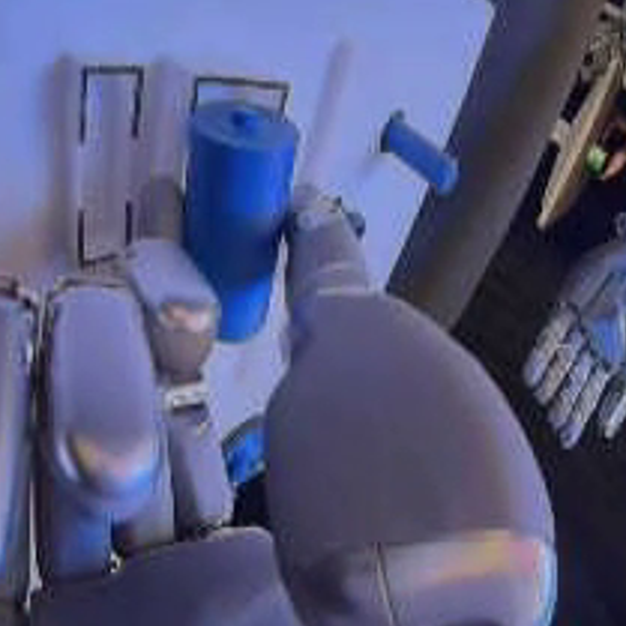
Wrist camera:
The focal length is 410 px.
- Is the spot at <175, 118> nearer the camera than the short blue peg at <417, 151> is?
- yes
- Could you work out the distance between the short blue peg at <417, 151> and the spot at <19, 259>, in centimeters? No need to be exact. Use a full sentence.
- Taking depth into account, the short blue peg at <417, 151> and the spot at <19, 259> are 17 cm apart.
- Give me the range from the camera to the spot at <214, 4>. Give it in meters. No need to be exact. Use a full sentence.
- Relative to the camera, the spot at <214, 4> sits at a depth of 0.10 m.
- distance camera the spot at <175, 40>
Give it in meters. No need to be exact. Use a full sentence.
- The distance between the lens and the spot at <175, 40> is 0.10 m.
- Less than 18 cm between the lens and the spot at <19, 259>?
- yes
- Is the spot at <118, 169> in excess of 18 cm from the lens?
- no
